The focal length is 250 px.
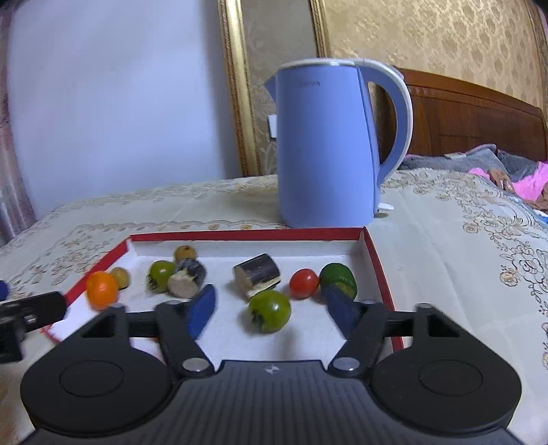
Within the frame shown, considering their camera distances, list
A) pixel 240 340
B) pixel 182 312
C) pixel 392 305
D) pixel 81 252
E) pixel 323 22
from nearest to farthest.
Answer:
pixel 182 312
pixel 392 305
pixel 240 340
pixel 81 252
pixel 323 22

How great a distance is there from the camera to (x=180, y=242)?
0.32 meters

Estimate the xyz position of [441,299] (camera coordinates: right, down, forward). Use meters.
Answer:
(0.161, 0.067, 0.197)

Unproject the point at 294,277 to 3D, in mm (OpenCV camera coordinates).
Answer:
(20, 44, 229)

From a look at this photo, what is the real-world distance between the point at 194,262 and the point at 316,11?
3.416 feet

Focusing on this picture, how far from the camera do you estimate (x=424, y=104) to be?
89.9 centimetres

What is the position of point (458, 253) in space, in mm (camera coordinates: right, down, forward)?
(228, 30, 252)

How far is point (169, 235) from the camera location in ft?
1.03

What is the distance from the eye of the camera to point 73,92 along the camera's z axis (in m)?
0.80

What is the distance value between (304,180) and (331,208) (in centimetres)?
5.1

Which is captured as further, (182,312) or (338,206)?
(338,206)

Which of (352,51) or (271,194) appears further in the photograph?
(352,51)

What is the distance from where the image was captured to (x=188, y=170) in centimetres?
103.9

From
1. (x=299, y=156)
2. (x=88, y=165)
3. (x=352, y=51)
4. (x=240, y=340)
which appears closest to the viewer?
(x=240, y=340)

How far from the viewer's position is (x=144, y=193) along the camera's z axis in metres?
0.65

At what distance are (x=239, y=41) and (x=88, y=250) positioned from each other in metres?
0.85

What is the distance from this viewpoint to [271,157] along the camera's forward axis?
979 mm

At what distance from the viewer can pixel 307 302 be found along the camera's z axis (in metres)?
0.23

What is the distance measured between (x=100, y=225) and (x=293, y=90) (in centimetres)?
48.3

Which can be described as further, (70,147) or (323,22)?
(70,147)

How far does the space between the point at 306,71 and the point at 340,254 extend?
223 millimetres

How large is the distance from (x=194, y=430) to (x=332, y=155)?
0.31 metres

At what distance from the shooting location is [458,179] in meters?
0.48
